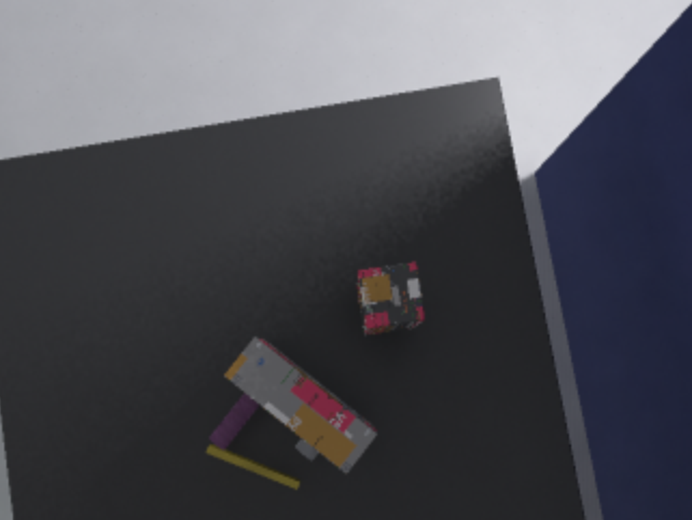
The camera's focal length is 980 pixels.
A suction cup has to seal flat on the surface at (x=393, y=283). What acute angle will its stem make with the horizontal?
90°

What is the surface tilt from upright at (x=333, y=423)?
90°

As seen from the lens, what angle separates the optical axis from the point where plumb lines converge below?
6°

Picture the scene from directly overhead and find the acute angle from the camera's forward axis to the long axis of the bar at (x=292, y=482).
66°

